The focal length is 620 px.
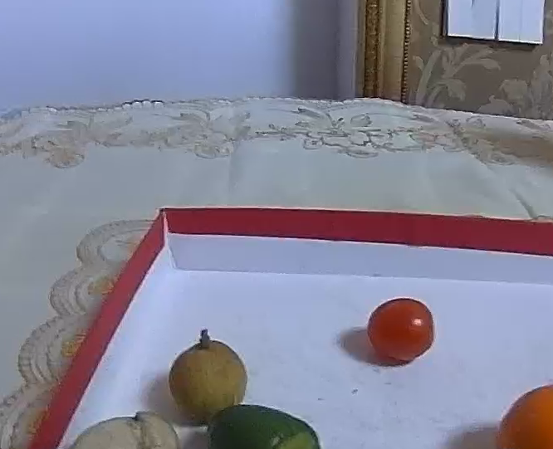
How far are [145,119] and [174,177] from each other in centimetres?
17.1

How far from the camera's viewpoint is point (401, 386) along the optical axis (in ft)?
0.766

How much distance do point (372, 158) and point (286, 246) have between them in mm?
197

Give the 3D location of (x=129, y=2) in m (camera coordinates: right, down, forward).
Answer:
(-0.213, -0.330, 0.851)

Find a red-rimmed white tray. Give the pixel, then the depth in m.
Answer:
(381, 226), 0.302 m

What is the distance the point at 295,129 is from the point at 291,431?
405 mm

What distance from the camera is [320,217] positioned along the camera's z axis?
304 millimetres

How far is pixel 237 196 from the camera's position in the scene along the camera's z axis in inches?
16.19

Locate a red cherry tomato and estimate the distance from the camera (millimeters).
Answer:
(399, 329), 240 millimeters

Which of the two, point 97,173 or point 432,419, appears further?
point 97,173

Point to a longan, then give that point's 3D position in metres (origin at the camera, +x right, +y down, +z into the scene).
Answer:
(206, 379), at (-0.024, 0.053, 0.206)

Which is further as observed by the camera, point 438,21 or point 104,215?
point 438,21

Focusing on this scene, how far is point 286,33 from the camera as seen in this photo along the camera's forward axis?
2.981 feet

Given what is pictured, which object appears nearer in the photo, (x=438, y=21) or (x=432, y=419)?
(x=432, y=419)

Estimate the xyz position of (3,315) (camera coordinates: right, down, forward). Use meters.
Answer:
(-0.135, 0.042, 0.282)

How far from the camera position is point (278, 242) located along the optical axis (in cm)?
30.6

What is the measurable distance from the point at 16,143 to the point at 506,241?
0.422 metres

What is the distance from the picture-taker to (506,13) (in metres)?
0.854

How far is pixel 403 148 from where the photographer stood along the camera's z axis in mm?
512

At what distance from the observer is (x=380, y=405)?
8.78 inches
